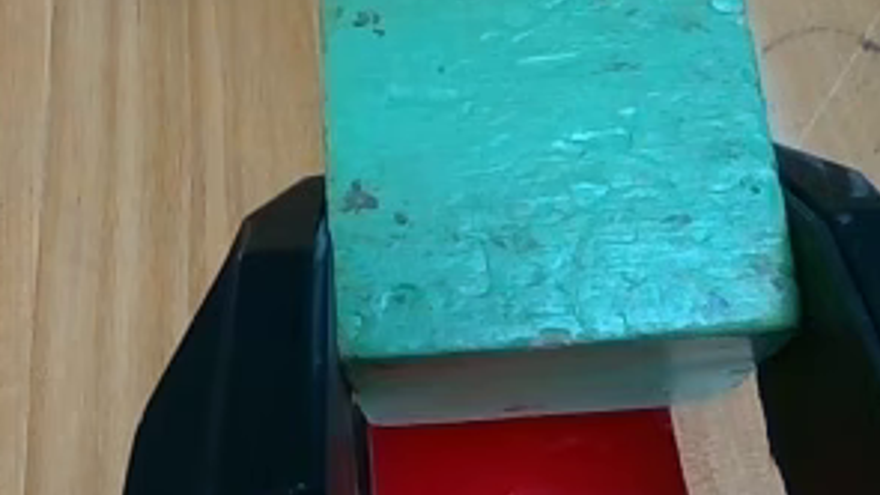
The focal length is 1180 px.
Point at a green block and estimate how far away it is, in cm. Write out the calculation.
Position in the image: (553, 195)
Edge pixels: (330, 192), (773, 159)
Apparent size = sqrt((773 - 330)**2 + (192 - 159)**2) = 444 px
True size ~ 4.0 cm
Distance = focal length * true size / apparent size = 1180 * 4.0 / 444 = 10.6 cm
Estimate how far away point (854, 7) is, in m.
0.232
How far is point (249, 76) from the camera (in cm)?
24.6
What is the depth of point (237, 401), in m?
0.090
